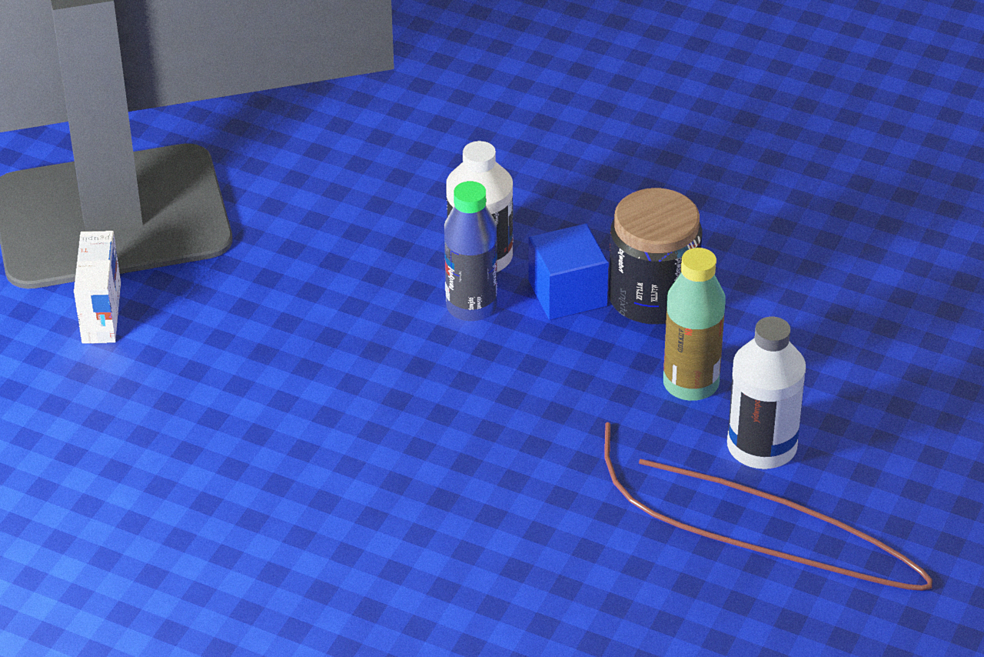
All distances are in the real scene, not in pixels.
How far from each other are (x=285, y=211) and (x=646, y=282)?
38.9 cm

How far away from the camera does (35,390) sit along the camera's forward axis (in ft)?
7.984

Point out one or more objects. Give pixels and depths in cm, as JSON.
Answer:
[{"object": "monitor", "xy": [141, 70], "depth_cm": 248.9}]

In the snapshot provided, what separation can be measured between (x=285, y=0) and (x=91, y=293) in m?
0.327

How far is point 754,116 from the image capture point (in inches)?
106.83

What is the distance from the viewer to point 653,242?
2.419 meters

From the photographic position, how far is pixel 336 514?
2.320 metres

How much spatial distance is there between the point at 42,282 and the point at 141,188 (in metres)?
0.156

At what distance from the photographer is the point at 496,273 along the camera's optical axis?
2486 mm

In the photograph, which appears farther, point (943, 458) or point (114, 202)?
point (114, 202)

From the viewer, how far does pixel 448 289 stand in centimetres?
248.6

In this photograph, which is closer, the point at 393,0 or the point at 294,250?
the point at 294,250

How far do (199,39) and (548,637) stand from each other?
2.202 ft

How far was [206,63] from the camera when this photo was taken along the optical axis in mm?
2503

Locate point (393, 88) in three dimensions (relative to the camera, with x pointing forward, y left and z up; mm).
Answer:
(2750, 102, 248)

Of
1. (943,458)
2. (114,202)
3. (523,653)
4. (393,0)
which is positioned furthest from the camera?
(393,0)

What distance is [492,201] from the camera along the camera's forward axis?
2483 millimetres

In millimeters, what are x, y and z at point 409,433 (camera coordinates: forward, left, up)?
(2391, 74, -94)
